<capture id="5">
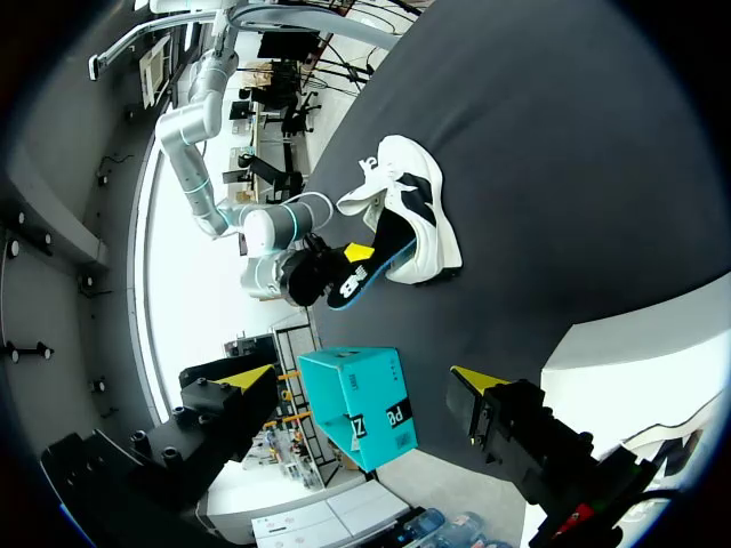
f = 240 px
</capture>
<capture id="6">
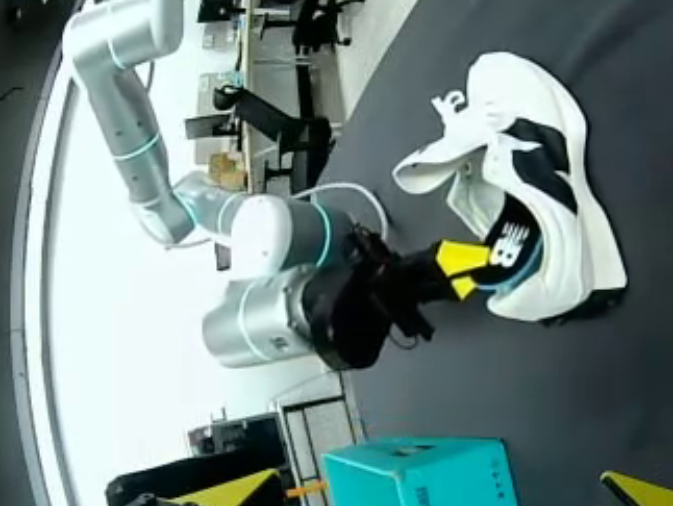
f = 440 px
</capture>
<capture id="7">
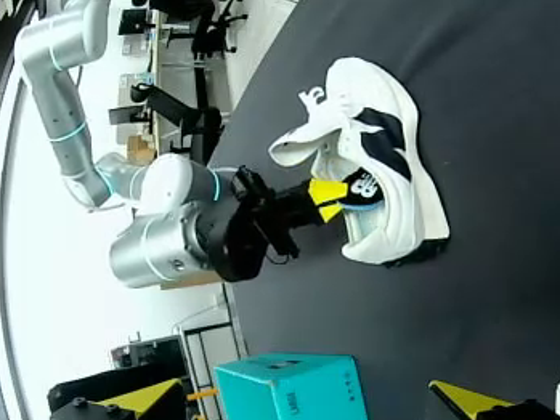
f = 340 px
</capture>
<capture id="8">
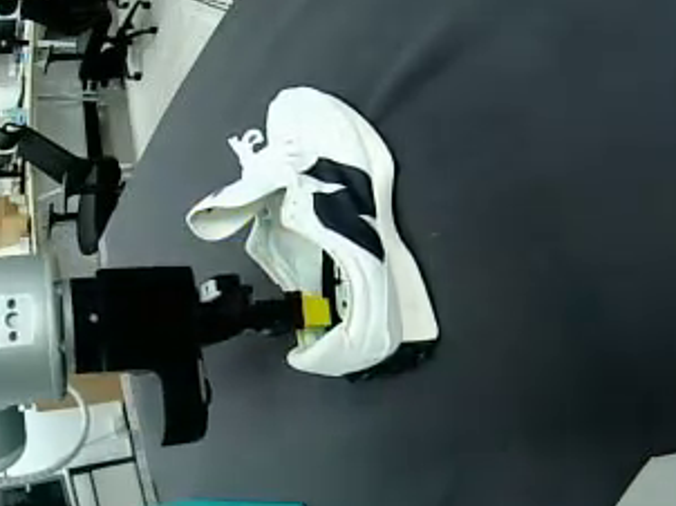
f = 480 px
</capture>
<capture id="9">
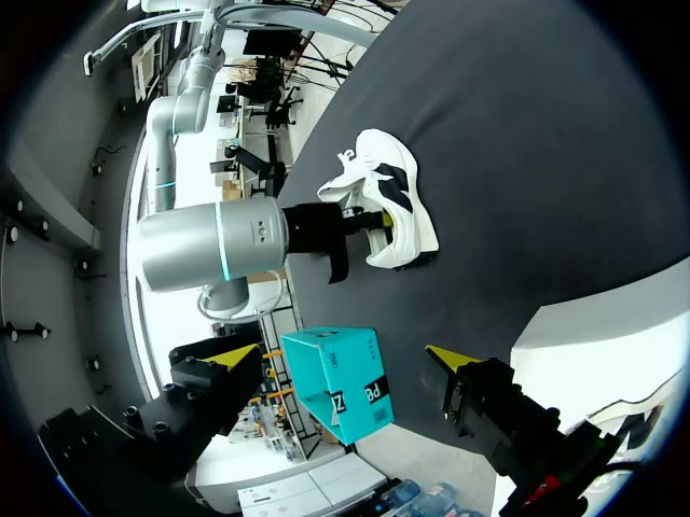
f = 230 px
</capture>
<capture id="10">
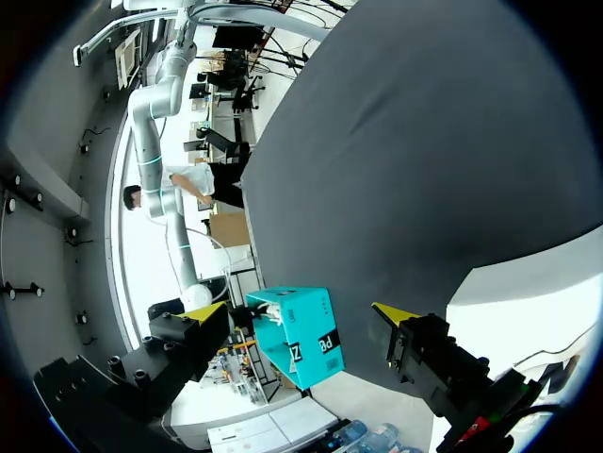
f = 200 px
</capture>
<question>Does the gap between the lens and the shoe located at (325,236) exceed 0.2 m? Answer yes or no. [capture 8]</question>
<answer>Yes</answer>
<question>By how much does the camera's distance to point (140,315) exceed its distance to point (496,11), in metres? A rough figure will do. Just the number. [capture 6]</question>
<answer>2.7</answer>
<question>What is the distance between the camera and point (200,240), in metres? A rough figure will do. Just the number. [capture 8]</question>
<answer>0.7</answer>
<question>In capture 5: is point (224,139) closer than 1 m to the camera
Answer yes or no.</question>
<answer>No</answer>
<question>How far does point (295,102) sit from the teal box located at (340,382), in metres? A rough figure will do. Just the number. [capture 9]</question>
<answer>3.6</answer>
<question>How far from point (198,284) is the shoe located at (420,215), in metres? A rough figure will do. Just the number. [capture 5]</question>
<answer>3.3</answer>
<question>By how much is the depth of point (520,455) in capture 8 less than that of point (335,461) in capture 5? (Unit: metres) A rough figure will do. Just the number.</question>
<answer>2.7</answer>
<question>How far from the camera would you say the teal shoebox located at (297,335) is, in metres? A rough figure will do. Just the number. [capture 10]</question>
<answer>0.5</answer>
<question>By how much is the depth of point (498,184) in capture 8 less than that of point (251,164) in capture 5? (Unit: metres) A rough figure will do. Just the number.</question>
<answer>2.0</answer>
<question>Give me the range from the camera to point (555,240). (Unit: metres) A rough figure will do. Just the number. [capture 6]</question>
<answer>0.3</answer>
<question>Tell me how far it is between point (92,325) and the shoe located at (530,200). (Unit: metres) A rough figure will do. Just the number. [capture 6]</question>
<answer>3.4</answer>
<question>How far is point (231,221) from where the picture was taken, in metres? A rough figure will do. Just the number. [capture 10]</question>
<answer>2.5</answer>
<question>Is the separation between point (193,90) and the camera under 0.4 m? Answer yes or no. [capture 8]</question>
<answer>No</answer>
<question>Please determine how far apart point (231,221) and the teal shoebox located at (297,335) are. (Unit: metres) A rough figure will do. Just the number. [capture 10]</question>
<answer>2.3</answer>
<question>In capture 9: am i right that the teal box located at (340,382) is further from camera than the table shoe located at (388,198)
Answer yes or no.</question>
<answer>Yes</answer>
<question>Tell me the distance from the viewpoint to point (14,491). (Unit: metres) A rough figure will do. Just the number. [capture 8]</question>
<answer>2.0</answer>
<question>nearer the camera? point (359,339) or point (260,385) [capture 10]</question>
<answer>point (359,339)</answer>
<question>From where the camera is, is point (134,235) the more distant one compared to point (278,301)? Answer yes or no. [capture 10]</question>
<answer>Yes</answer>
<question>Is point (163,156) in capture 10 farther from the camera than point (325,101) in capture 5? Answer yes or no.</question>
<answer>Yes</answer>
